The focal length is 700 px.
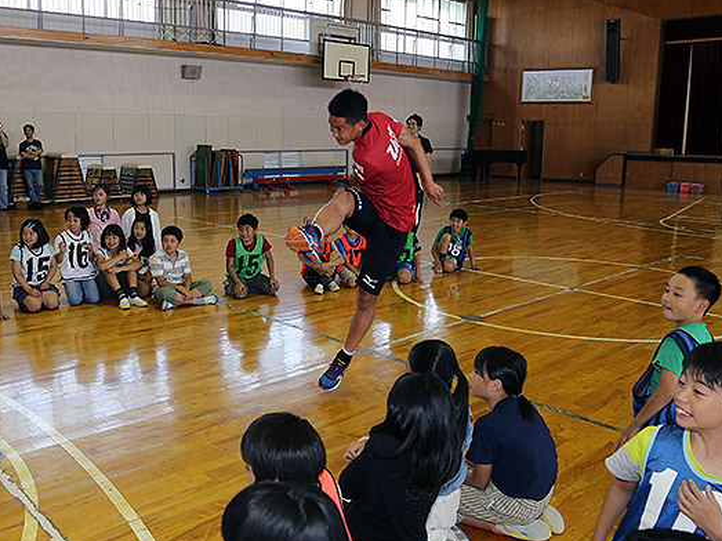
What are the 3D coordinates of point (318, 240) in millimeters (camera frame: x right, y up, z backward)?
(-244, 168, -3973)

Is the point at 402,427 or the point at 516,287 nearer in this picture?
the point at 402,427

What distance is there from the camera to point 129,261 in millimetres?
6180

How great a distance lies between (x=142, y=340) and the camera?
16.6ft

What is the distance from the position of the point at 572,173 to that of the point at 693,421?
2052 cm

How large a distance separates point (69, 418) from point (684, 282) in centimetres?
297

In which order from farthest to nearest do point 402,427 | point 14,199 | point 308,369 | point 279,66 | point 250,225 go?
point 279,66, point 14,199, point 250,225, point 308,369, point 402,427

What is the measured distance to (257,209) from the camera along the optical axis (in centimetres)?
1263

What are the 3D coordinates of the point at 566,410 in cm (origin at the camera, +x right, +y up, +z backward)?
(113, -77, -397)

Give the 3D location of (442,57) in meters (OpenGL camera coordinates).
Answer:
(2.50, 6.60, -22.01)

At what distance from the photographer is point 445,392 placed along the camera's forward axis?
203 cm

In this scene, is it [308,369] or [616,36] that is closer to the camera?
[308,369]

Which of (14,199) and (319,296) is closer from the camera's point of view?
(319,296)

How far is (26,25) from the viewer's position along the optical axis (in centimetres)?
1292

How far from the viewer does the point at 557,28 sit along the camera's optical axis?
21.1 meters

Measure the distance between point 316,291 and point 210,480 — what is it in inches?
147

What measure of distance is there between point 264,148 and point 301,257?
455 inches

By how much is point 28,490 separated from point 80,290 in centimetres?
337

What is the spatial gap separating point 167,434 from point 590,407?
7.57 ft

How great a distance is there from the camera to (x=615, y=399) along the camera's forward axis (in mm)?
4132

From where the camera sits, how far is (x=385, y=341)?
17.0 feet

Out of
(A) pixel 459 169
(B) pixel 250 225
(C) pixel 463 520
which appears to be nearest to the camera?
(C) pixel 463 520

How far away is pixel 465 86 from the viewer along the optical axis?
2297cm
